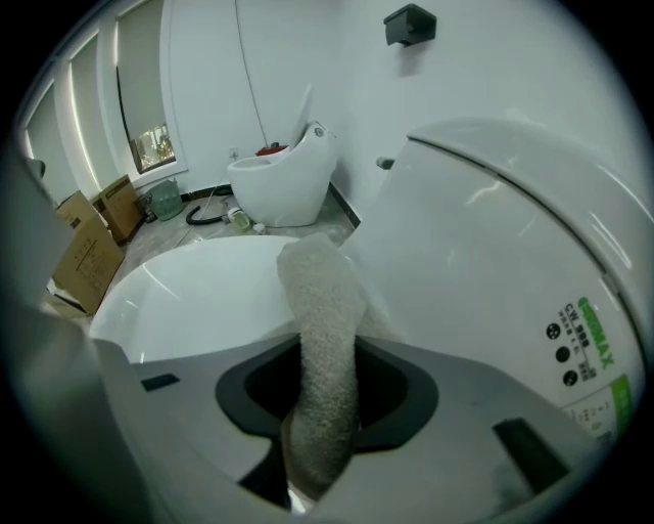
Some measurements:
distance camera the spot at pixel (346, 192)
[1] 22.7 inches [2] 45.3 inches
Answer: 2
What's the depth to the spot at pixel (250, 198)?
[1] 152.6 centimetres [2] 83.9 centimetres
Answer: 2
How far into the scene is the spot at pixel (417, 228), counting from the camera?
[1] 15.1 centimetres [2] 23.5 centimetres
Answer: 1
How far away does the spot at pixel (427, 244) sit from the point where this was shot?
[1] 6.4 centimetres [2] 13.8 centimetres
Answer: 2
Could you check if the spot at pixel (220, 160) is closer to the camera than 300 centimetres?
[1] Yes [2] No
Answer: 1
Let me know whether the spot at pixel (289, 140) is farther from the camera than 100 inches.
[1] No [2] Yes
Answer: 1
